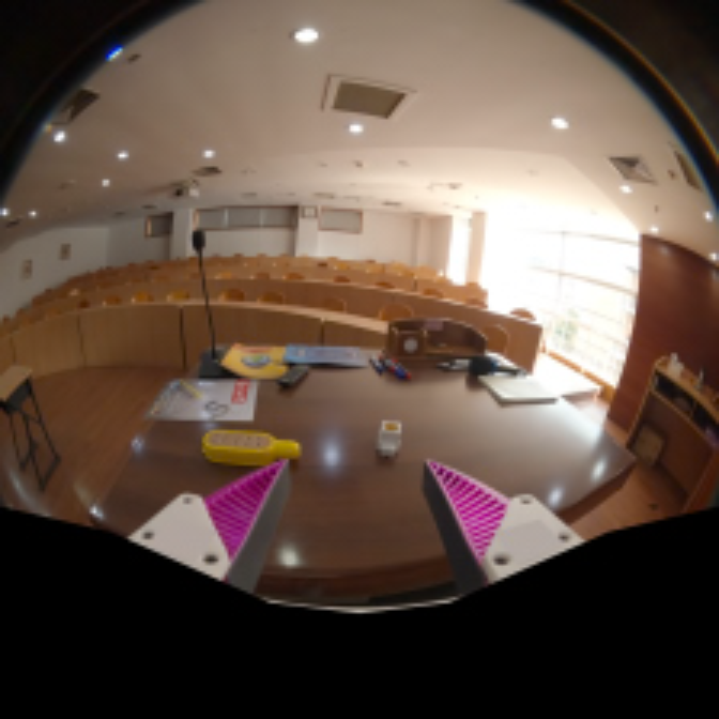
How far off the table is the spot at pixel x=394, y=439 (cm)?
2
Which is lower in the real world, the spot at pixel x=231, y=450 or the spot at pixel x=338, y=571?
spot at pixel x=338, y=571
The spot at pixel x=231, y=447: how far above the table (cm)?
4
